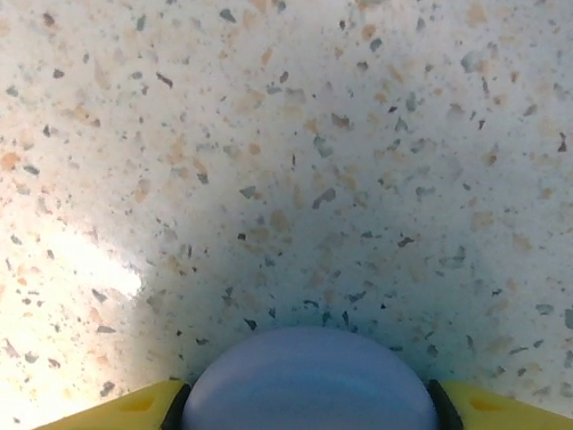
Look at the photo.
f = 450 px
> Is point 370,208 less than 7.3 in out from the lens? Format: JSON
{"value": true}
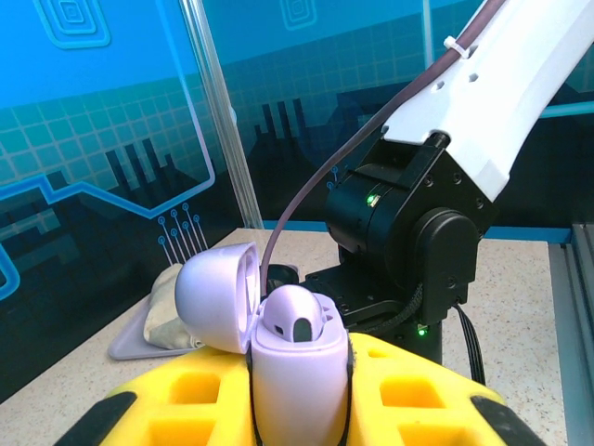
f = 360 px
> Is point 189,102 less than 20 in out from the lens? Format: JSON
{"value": false}
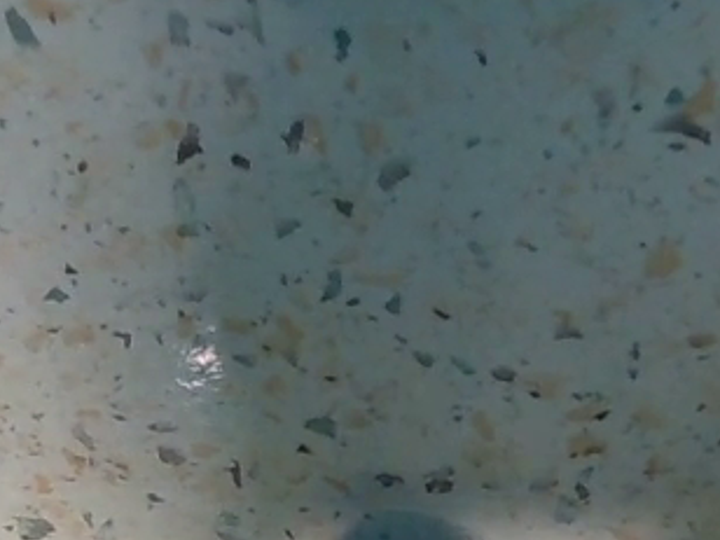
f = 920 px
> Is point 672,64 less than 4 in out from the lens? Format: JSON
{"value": true}
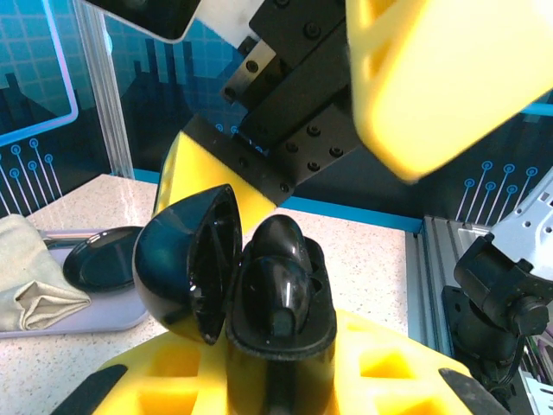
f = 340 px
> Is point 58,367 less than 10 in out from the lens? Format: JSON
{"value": false}
